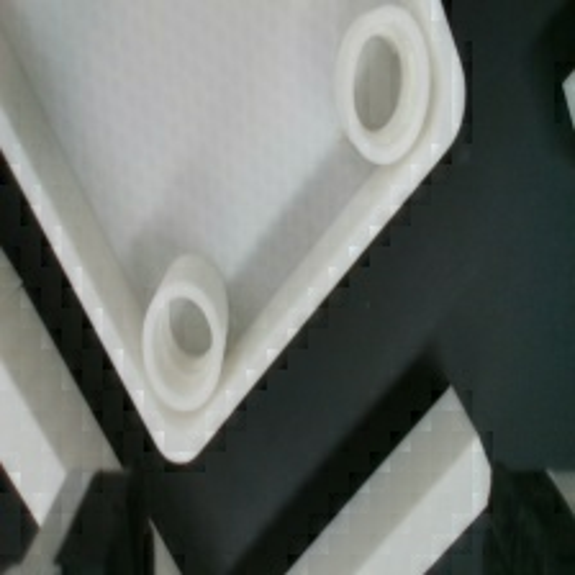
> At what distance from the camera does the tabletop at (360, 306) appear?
20 cm.
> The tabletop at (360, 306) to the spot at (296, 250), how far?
4 cm.
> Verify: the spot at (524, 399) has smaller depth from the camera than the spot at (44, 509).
No.
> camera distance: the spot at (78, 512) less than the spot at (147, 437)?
Yes.
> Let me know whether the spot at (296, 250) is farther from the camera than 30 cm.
No.
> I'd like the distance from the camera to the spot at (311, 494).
22 cm.
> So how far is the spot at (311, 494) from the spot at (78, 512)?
16 cm.
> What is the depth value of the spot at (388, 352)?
21 cm.
